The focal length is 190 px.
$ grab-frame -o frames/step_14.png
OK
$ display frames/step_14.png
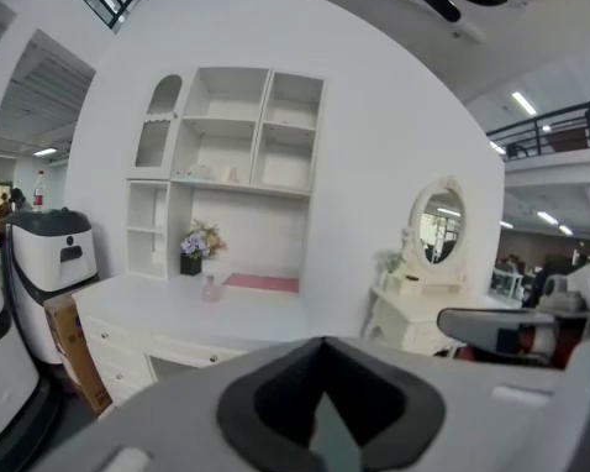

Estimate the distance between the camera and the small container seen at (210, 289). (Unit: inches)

28.5 inches

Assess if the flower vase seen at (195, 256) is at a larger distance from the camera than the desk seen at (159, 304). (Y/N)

Y

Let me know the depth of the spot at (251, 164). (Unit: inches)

31.9 inches

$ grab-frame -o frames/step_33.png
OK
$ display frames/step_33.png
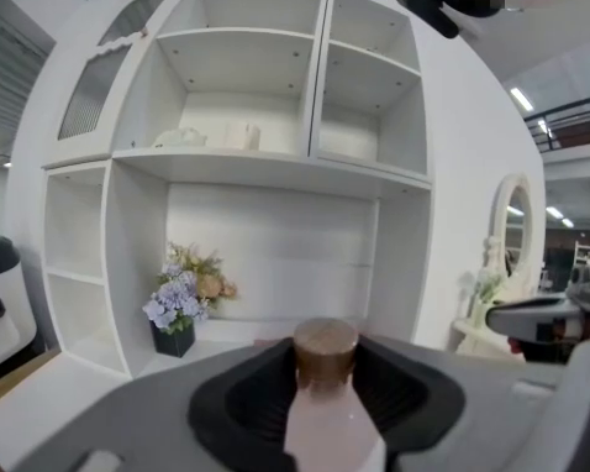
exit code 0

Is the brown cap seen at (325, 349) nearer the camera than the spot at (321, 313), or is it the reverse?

the brown cap seen at (325, 349)

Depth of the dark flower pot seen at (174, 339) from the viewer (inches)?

16.4 inches

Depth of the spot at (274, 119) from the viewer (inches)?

21.0 inches

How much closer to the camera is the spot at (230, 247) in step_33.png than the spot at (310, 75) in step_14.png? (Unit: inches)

8.6 inches

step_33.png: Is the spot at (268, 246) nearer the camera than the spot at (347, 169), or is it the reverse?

the spot at (347, 169)

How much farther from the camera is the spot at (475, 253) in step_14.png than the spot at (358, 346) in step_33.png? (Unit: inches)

42.3 inches

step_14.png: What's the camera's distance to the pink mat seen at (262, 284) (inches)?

37.2 inches

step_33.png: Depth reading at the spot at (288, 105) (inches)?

21.0 inches

